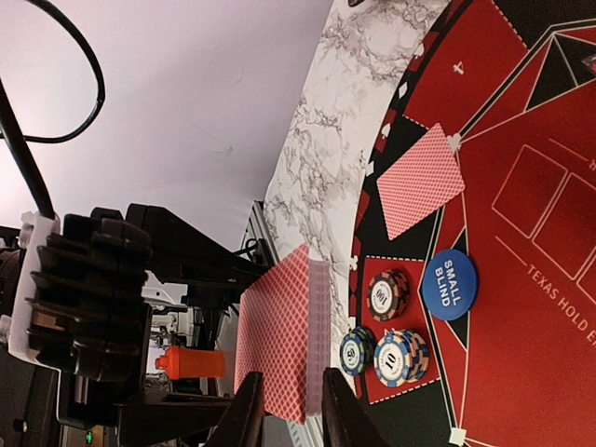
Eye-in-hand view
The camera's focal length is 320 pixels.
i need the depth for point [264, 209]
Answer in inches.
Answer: 24.4 in.
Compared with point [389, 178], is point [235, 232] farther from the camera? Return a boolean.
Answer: True
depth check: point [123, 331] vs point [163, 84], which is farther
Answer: Point [163, 84].
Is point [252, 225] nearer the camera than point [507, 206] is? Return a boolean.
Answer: False
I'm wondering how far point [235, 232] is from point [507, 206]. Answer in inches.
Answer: 25.1 in.
